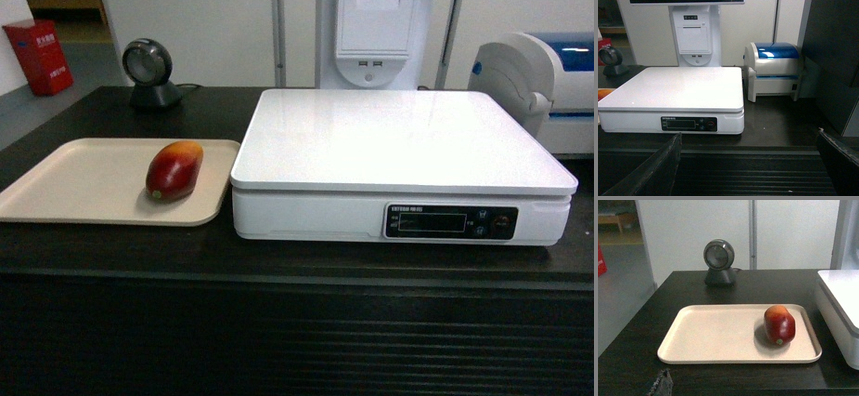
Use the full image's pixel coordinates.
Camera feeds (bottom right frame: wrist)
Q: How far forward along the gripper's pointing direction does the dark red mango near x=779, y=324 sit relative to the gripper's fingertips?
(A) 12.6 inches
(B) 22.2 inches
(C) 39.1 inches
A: (A)
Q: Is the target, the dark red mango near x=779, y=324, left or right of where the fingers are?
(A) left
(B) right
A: (B)
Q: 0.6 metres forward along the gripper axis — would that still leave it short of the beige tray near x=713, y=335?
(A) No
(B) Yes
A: (A)
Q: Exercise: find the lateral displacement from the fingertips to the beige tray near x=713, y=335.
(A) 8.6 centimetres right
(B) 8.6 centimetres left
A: (B)
